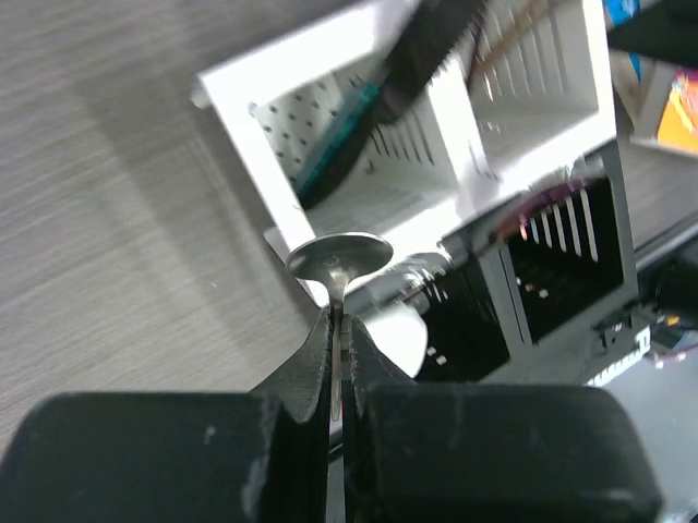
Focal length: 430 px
Q: please estimate depth for the spot at (x=94, y=216)
(in centimeters)
A: 27 cm
Q: please estimate depth for the spot at (x=537, y=154)
(in centimeters)
A: 22 cm
Q: please estimate depth for the spot at (x=407, y=232)
(in centimeters)
A: 20 cm
